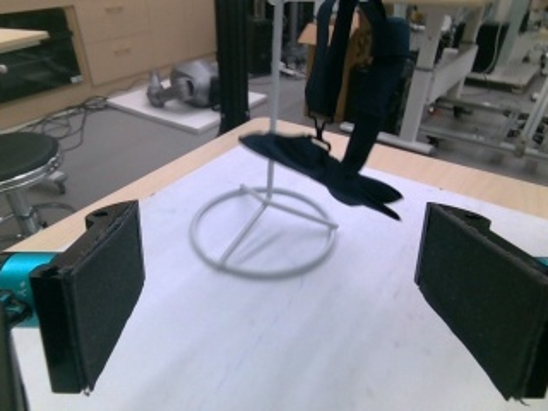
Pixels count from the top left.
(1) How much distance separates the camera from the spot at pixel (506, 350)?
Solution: 7.3 cm
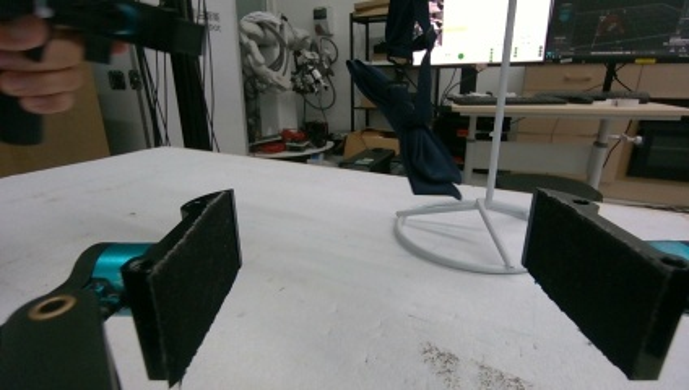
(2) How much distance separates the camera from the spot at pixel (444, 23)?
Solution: 160.1 cm
